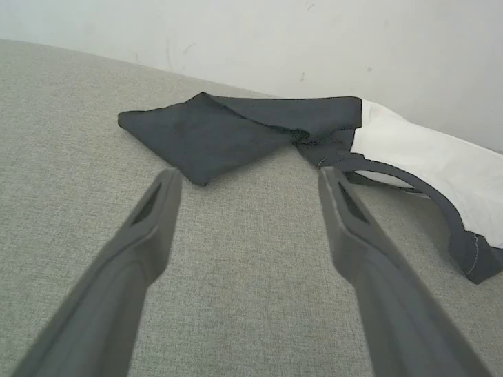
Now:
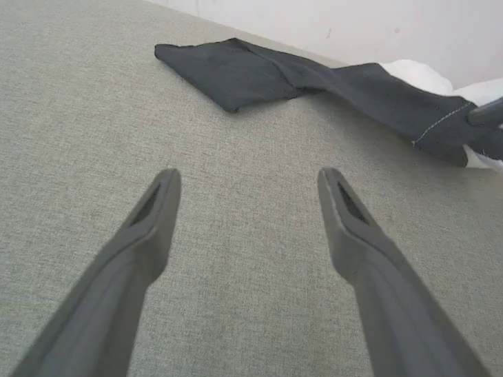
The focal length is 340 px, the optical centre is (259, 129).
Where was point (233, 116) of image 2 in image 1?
[203, 189]
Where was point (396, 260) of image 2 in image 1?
on the gripper
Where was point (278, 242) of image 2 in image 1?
[259, 343]
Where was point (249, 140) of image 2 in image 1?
[222, 217]
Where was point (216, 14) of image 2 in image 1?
[188, 65]
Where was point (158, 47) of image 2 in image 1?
[122, 115]
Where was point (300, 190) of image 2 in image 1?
[281, 272]
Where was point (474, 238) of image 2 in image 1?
[473, 303]
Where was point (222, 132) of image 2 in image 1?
[191, 210]
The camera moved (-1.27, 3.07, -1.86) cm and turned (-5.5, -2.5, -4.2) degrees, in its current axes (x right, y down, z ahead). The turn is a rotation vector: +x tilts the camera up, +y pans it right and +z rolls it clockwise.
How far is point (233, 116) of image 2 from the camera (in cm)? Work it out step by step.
Match in image 1: (203, 189)
Lens distortion: small
With the camera's turn undone = (203, 189) rotated by (5.5, 2.5, 4.2) degrees = (216, 152)
Shift in y = 152 - 116 = 36 px
Pixels from centre = 152 - 129 = 23 px
Depth = (focal length * move down - pixels from centre * move ahead) / shift = (340 * 3.07 - 23 * (-1.86)) / 36 = (1043.8 - (-42.78)) / 36 = 1086.58 / 36 = 30.2 cm
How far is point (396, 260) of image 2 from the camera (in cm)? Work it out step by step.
Match in image 1: it moves with the camera, so can't triangulate
Depth ~ 7.0 cm
